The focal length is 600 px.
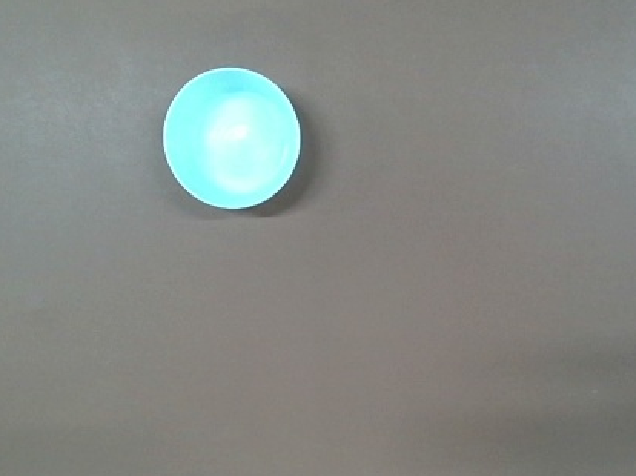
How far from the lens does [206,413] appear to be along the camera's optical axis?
58.4 centimetres

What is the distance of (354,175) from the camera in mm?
560

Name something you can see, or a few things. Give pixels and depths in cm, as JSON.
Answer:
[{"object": "blue bowl", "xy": [234, 135], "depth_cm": 56.2}]

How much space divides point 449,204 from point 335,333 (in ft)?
0.534

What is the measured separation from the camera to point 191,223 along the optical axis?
575 millimetres

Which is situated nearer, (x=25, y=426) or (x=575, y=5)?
(x=575, y=5)

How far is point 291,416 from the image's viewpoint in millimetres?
578

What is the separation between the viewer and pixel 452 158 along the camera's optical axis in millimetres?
552

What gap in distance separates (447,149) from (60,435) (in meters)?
0.477

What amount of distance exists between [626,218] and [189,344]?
43.1 centimetres

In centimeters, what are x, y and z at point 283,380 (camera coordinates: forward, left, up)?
(57.6, 3.4, -14.0)

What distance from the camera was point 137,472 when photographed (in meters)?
0.594

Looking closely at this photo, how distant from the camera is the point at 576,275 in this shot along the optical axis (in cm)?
54.8

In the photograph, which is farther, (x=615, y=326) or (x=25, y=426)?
(x=25, y=426)

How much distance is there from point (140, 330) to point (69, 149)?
184 millimetres

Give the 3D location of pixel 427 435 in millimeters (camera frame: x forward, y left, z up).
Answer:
(568, -108, -195)

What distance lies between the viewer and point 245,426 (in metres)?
0.582
